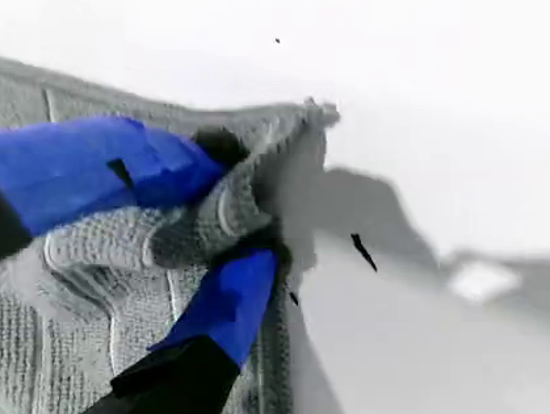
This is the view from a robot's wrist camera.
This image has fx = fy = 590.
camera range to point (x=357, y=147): 13 centimetres.
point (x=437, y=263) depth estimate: 12 centimetres.
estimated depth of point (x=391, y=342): 14 centimetres.
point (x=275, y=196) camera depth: 14 centimetres.
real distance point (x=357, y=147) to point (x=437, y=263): 3 centimetres.
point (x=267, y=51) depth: 13 centimetres.
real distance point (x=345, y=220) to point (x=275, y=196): 2 centimetres.
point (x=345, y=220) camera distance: 13 centimetres.
